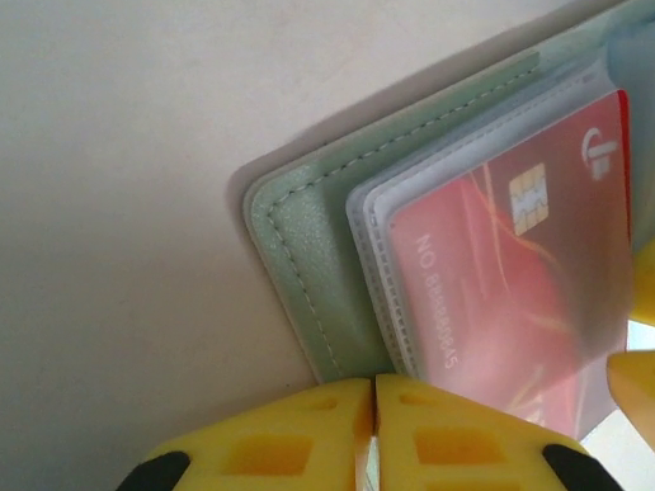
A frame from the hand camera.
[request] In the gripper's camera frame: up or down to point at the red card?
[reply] Up.
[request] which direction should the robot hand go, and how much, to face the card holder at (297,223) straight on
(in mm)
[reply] 10 mm to the left / 38 mm up.
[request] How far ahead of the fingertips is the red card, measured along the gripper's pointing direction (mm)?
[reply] Around 8 mm.
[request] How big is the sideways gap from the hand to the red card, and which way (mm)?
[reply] 27 mm to the right.
